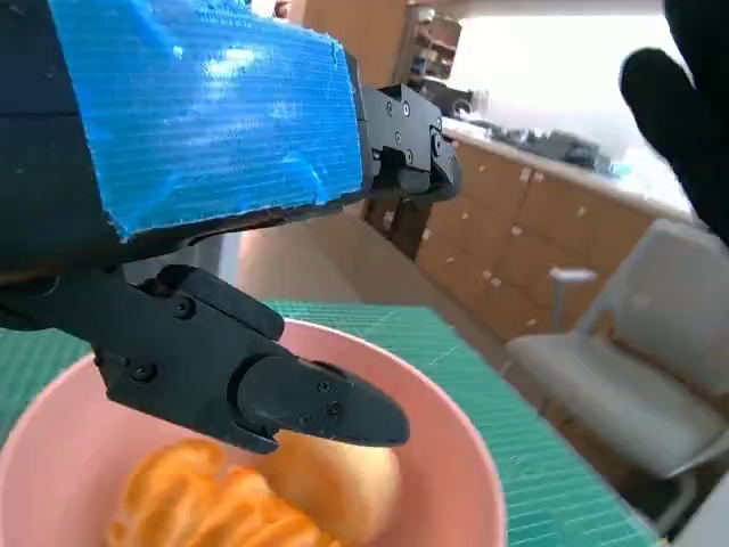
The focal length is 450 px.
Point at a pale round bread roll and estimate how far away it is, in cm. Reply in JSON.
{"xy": [345, 484], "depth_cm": 21.3}
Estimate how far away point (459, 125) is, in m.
2.671
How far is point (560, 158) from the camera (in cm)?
204.6
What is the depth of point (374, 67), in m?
3.322
